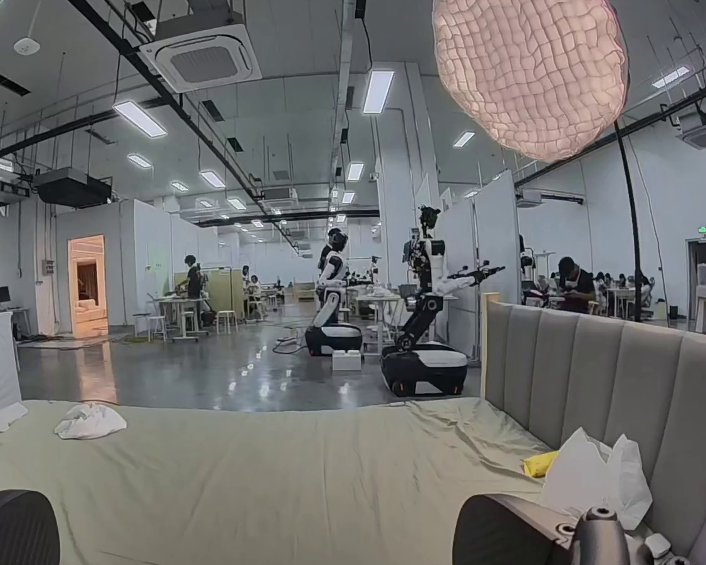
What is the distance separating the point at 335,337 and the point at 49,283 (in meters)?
6.47

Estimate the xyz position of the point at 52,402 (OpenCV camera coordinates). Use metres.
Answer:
(-1.213, 0.480, 1.028)

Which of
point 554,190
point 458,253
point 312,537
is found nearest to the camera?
point 312,537

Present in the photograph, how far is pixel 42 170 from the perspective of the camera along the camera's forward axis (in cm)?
553.9

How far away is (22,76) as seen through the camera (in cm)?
366.5

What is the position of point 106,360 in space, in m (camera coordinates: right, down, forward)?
(-3.406, 1.057, 4.043)

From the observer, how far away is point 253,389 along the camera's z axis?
3.00 metres

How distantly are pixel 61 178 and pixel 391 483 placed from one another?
7.29 meters

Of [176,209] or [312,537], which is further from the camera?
[176,209]

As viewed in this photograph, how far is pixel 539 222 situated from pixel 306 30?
26.602ft

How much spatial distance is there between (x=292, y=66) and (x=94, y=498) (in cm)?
711.7

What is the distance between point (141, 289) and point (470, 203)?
20.017ft

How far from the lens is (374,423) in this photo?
1.06 m

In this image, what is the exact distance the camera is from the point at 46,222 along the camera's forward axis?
5.70m

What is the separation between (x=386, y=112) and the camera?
6425 millimetres

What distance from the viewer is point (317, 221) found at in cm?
779.1

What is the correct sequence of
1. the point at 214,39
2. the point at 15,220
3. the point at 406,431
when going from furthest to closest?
the point at 15,220 > the point at 214,39 > the point at 406,431

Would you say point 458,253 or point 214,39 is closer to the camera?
point 214,39

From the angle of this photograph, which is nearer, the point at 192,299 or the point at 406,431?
the point at 406,431

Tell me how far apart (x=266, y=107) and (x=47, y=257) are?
5.92m

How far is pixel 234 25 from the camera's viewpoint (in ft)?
8.32

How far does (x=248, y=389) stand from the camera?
9.834 feet

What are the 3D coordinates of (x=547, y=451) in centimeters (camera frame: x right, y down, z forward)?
(52.8, 40.3, 78.2)
